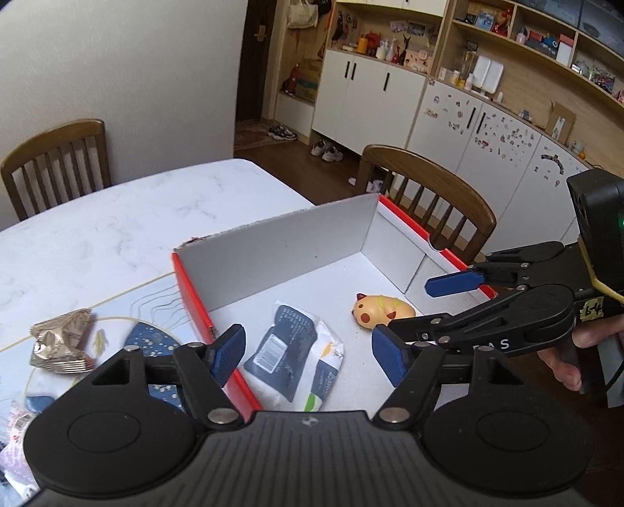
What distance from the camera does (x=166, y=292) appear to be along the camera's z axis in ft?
1.127

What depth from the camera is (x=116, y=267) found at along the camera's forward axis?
0.353 m

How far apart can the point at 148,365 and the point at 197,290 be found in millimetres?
223

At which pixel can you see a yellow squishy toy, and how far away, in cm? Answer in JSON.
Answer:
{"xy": [384, 309], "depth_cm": 32.5}

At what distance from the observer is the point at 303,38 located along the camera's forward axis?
2.320 meters

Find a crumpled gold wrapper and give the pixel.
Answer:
(62, 343)

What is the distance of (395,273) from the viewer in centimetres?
40.7

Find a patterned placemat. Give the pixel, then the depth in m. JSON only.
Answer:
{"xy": [148, 307], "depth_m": 0.320}

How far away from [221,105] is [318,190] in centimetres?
109.7

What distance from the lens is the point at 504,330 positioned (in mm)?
124

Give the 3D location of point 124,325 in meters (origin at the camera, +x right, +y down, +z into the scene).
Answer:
(-0.222, 0.079, 0.295)

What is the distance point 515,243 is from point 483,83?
43.35 inches

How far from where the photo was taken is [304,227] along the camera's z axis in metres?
0.343

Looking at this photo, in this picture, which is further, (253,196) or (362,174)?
(362,174)

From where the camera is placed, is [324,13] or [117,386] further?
[324,13]

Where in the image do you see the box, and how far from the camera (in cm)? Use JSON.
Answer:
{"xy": [272, 242], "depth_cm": 32.7}

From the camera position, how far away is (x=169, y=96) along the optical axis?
94.6cm

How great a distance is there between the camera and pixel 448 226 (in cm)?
180.4

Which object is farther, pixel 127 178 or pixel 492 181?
pixel 492 181

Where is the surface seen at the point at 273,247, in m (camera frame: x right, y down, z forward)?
(-0.041, -0.014, 0.332)

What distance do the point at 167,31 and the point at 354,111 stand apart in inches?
64.94

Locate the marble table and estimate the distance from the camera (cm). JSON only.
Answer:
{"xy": [116, 218], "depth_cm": 42.4}
